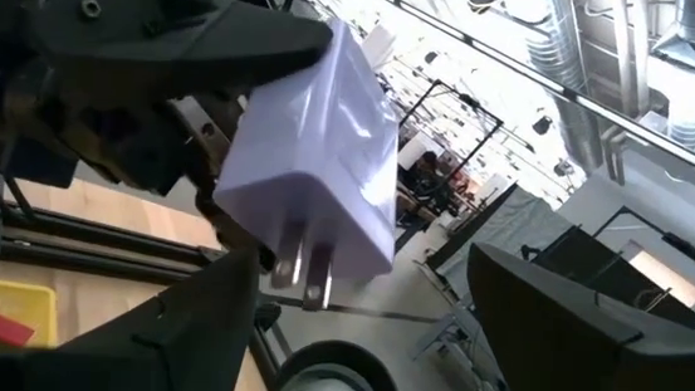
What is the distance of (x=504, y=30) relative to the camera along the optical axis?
3775 mm

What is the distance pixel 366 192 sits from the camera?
0.100 meters

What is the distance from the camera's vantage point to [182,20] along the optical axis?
12.7 centimetres

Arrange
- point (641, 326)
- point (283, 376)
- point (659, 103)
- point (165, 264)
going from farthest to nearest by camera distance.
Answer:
point (659, 103) → point (165, 264) → point (283, 376) → point (641, 326)

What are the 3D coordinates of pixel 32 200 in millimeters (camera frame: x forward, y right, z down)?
(479, -386, 6)

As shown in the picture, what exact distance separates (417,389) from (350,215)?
2.995 meters

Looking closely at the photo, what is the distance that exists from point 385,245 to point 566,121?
4.270 metres

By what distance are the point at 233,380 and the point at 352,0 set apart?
194.38 inches

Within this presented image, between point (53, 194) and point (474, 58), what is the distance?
13.375 feet

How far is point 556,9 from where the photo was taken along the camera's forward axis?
10.323 ft

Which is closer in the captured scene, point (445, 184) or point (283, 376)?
point (283, 376)

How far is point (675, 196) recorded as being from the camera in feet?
10.417

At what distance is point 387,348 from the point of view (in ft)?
9.626

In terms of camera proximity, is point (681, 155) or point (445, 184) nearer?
point (681, 155)

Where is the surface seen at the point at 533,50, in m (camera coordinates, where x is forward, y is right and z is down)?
(3.667, 1.648, -1.283)

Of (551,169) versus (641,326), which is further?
(551,169)

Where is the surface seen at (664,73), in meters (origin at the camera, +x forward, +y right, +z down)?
(2.409, 1.827, -0.703)

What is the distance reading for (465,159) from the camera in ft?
13.475

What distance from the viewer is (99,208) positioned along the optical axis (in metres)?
0.561

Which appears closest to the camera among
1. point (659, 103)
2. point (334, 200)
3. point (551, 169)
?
point (334, 200)

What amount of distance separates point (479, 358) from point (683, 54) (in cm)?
229.9

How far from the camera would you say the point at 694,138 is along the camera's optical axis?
280.8 centimetres

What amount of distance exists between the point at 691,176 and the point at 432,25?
2.528 meters
